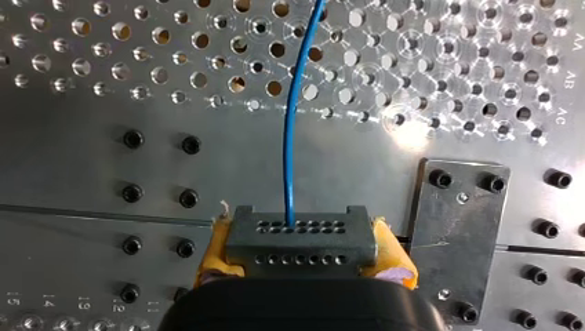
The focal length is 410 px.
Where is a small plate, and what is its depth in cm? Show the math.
Position in the image: (458, 228)
Endpoints: (407, 231), (494, 248)
Apparent size = √((494 - 407)² + (248 - 231)²) = 89 px
Actual size ≈ 5.2 cm
Depth = focal length · actual size / apparent size = 410 · 5.2 / 89 = 24.0 cm
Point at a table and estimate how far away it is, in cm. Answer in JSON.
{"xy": [83, 159], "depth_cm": 22.6}
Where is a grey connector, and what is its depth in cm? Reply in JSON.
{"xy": [300, 231], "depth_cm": 11.7}
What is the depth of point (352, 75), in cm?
22.4
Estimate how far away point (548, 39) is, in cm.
22.6
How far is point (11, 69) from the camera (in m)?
0.214
